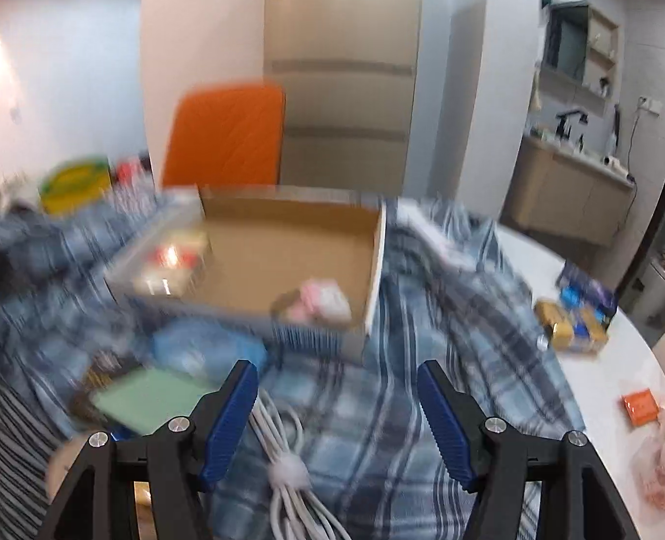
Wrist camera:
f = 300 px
Operator: Tell me the distance from the viewpoint to point (226, 486). In millimeters, please.
Robot: 132
Operator: From where the camera stands, is point (328, 260) or point (397, 90) closer?
Robot: point (328, 260)
Operator: What's the distance from my viewpoint to point (110, 303)? In millimeters, please.
Robot: 242
Operator: How far into the scene is point (474, 254), counting from the camera? In millimeters, please.
Robot: 326
Operator: dist point (115, 242) to point (226, 486)? In millimeters, please.
Robot: 324
Operator: Find the depth of point (187, 79). In millimeters, please.
Robot: 1271
Operator: Let me know the depth of point (115, 242). In millimeters, please.
Robot: 311
